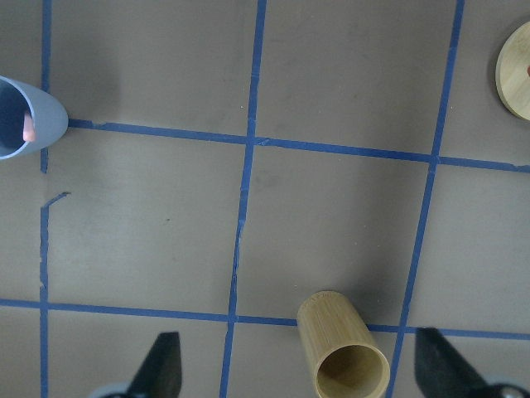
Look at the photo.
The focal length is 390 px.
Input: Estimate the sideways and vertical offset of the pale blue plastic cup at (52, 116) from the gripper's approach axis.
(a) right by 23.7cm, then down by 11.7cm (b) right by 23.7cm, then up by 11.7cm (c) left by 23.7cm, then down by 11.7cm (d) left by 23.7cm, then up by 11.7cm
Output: d
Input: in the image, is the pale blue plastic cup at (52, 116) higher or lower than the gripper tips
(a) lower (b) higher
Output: b
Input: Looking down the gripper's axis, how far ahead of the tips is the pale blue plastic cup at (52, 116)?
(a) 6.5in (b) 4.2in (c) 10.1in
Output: c
